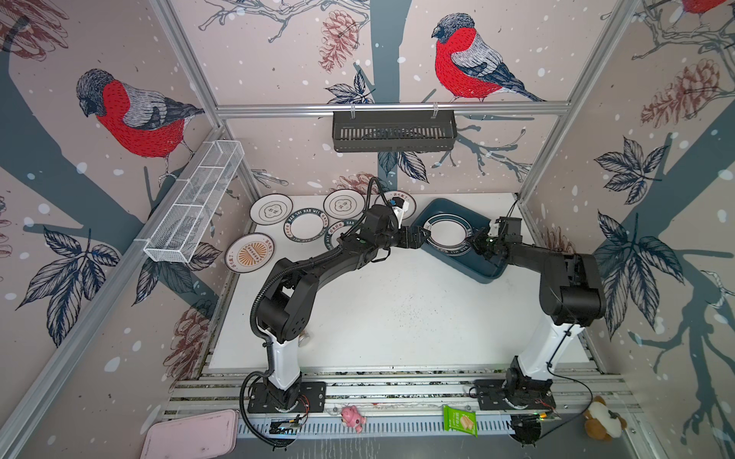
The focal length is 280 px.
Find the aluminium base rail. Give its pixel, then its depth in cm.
(387, 401), 74.1 cm
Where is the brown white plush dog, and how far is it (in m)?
(600, 423), 0.684 m
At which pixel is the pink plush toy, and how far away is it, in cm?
(350, 417), 69.3 cm
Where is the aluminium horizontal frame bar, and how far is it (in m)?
(219, 108), 0.935 m
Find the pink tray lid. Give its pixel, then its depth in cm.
(204, 434), 67.7 cm
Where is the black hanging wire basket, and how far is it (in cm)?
(352, 131), 95.3 cm
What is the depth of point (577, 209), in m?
0.92
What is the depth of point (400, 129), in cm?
107.9
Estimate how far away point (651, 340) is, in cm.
67.5
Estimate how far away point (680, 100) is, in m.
0.60
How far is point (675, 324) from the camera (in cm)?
61.7
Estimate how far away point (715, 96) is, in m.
0.53
